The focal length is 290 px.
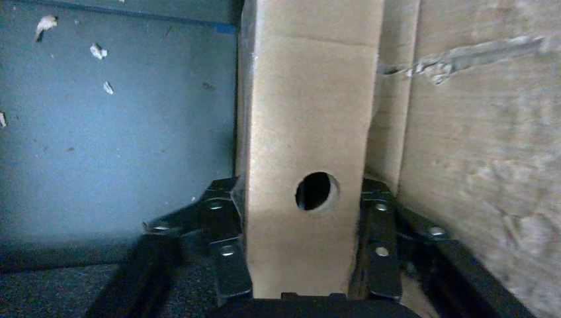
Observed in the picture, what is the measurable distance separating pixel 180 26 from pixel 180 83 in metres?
0.034

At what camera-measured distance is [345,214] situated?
11.7 centimetres

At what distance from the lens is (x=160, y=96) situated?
7.14 inches

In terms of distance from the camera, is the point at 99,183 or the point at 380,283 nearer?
the point at 380,283

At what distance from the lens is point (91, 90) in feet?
0.557

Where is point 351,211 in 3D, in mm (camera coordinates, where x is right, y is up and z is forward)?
(28, -20, 118)

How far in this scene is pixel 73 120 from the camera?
17.2cm

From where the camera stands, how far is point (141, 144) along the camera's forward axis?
7.32 inches

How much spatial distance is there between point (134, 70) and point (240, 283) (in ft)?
0.495

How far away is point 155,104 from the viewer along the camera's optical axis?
182 millimetres

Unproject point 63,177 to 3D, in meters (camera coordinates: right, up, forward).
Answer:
(-0.137, -0.009, 0.178)

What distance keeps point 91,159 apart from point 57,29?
7.5 centimetres

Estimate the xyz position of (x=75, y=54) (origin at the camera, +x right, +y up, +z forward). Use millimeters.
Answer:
(-118, 61, 163)

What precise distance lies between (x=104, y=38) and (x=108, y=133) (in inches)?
2.18

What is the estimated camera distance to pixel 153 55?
0.174 metres

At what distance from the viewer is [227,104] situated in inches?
7.64

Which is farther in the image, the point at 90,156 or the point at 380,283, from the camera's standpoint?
the point at 90,156

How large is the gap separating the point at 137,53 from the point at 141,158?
6.5 cm

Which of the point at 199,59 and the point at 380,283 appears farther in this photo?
the point at 199,59

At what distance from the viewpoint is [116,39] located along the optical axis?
166 mm

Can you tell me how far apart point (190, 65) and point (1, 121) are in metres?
0.109
